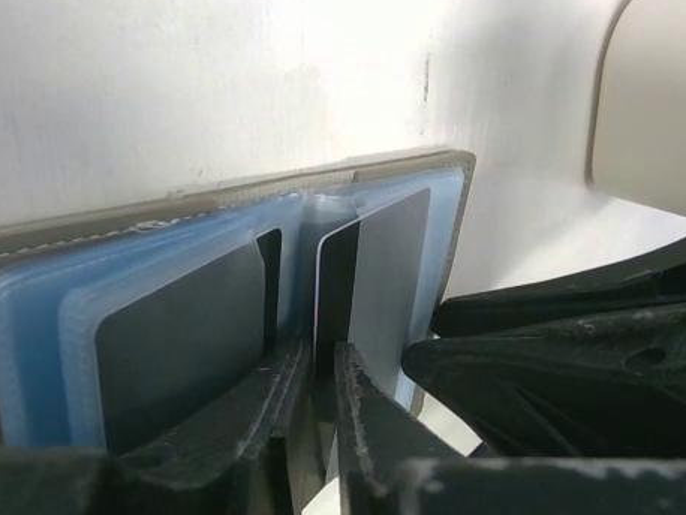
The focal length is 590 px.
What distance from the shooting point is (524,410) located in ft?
0.558

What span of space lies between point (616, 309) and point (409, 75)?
8.9 cm

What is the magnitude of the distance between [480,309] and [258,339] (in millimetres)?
91

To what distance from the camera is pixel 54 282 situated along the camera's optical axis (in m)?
0.087

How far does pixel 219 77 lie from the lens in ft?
0.369

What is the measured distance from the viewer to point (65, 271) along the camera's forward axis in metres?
0.088

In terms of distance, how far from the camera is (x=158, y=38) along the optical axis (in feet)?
0.331

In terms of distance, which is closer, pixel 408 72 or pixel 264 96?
pixel 264 96

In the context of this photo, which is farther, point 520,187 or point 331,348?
point 520,187

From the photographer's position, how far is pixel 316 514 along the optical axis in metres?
0.195

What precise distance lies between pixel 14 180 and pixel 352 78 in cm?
7.9

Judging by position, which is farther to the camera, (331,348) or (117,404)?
(331,348)

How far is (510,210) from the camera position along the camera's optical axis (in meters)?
0.233

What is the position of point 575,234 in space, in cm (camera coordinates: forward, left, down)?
(30.7, -12.2, -1.2)

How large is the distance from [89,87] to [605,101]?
0.233m

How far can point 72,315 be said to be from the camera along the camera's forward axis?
0.287ft

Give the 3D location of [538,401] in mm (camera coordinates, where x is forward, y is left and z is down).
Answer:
(166, -56, 41)

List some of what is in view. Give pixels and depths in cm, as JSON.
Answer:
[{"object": "pale grey flat rectangular card", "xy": [391, 280], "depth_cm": 16.6}]
